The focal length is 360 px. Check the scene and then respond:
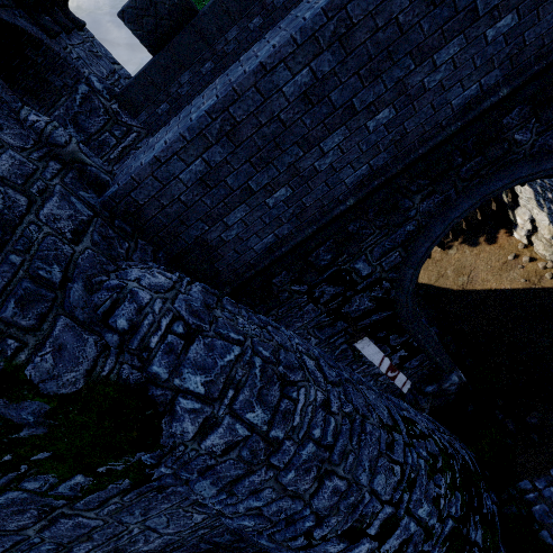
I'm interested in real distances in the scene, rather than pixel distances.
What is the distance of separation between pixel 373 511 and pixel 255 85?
670 cm

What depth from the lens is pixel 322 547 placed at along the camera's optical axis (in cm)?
598

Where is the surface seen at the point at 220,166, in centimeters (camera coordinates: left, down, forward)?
(81, -160, 515)

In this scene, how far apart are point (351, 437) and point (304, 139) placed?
15.1 feet

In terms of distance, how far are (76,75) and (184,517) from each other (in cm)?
826

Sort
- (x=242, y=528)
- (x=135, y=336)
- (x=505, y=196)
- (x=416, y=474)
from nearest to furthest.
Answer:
(x=135, y=336), (x=242, y=528), (x=416, y=474), (x=505, y=196)

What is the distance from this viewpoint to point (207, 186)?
5.31m

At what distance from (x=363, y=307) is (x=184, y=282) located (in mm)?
4721

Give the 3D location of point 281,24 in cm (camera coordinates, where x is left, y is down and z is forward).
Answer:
(-7, -349, 477)

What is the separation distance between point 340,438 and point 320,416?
60cm

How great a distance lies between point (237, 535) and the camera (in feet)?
21.5

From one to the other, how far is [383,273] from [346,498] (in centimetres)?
421

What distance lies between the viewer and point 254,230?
5.94m

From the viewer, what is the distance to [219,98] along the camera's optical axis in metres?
4.57

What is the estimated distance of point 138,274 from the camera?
4467 mm

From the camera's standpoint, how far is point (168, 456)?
4.45 m

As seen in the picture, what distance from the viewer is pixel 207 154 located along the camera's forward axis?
5005mm

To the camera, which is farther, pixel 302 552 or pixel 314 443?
pixel 302 552

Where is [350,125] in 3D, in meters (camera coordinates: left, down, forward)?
(-1.07, -2.20, 5.07)

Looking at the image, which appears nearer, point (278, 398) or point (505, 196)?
point (278, 398)

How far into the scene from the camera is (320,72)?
4.56 meters

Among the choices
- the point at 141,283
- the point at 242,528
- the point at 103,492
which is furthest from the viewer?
the point at 242,528

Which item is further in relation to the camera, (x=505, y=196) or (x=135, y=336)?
(x=505, y=196)
